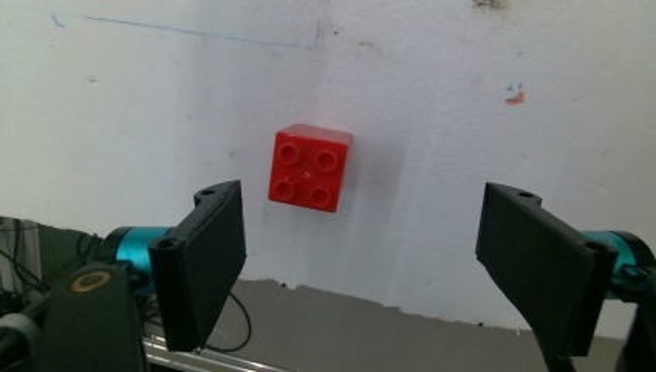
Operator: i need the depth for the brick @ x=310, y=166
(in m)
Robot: About 0.146 m from the camera.
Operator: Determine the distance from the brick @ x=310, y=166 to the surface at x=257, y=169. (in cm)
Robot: It's about 5.4 cm.
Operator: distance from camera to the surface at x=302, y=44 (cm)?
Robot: 17.0 cm, roughly.
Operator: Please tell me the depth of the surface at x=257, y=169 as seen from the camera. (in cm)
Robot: Depth: 19.0 cm.
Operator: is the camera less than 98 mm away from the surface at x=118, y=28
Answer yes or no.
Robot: No.
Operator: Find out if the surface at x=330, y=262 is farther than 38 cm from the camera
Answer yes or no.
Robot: No.
